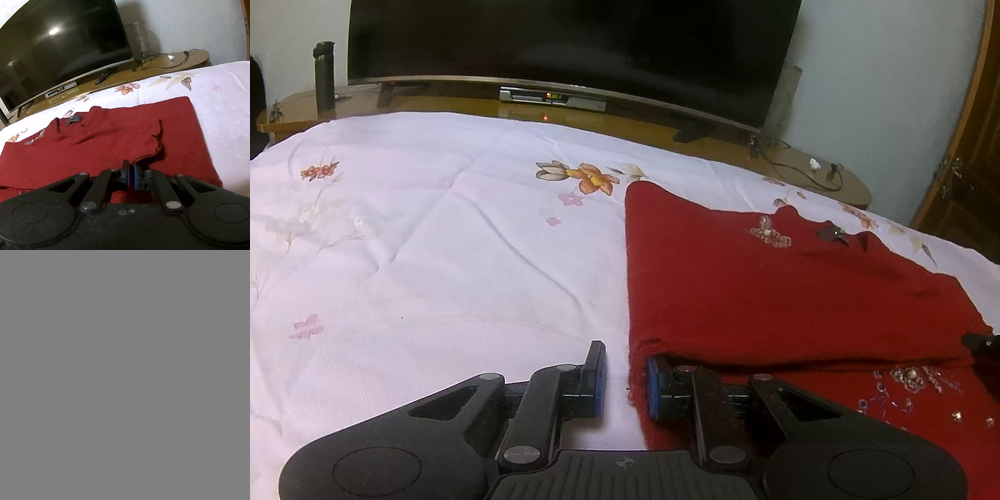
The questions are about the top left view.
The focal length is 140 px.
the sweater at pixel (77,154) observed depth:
19.1 centimeters
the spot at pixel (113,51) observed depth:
75.7 centimeters
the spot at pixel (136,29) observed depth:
75.5 centimeters
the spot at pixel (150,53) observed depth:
94.2 centimeters
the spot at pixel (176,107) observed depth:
22.1 centimeters
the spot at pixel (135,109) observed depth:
25.2 centimeters
